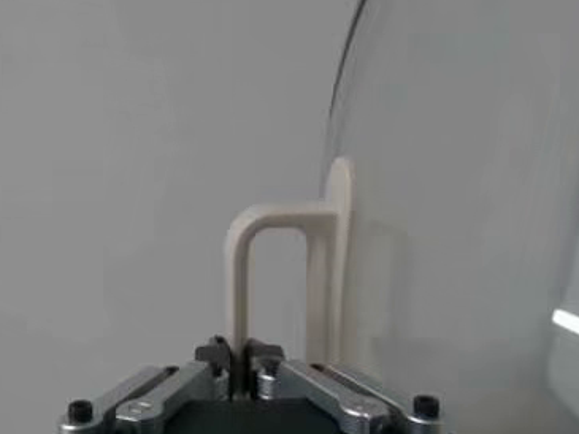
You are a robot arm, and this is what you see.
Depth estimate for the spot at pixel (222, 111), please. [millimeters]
It's 501mm away.
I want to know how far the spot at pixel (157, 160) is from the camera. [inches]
It's roughly 20.0in from the lens.
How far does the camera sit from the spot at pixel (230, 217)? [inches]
The camera is 20.8in from the spot at pixel (230, 217).
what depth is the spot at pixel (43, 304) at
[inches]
Roughly 21.3in.
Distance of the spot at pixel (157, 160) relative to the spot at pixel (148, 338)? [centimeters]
19.7cm or so.
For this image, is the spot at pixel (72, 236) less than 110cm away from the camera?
yep
